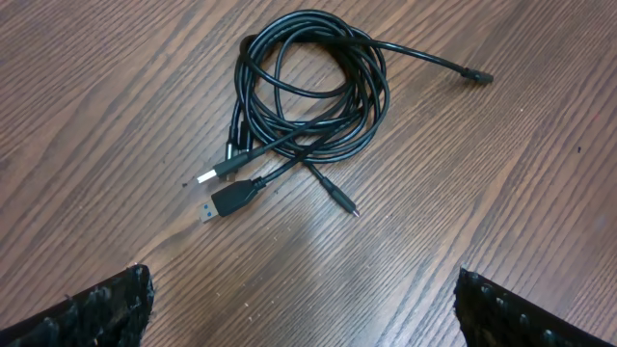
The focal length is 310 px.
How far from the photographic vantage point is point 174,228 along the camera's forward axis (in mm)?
238

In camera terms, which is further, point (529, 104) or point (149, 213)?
point (529, 104)

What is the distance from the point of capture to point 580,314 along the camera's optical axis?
0.264m

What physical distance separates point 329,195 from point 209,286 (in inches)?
4.53

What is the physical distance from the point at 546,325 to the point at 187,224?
0.742 feet

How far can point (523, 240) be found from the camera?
0.871 ft

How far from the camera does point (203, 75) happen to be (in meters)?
0.253

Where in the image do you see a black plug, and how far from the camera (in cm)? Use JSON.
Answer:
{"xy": [231, 200], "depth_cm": 20.5}

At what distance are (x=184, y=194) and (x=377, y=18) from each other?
22.0 cm

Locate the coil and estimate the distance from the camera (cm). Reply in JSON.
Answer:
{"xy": [375, 106], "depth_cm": 23.9}

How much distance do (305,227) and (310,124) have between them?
0.081 meters

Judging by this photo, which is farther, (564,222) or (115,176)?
(564,222)

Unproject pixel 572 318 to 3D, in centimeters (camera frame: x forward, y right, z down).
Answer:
(26.3, 22.2, 12.3)

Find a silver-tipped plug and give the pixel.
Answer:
[208,177]

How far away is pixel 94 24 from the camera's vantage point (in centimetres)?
24.8

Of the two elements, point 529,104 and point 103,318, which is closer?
point 103,318

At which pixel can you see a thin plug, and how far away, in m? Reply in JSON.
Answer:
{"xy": [344, 201], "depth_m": 0.246}

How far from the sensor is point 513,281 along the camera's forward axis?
10.27 inches

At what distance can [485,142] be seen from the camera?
10.69 inches

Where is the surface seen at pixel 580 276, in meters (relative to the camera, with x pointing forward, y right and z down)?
(0.268, 0.234, 0.088)

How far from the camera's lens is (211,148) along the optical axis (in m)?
0.247
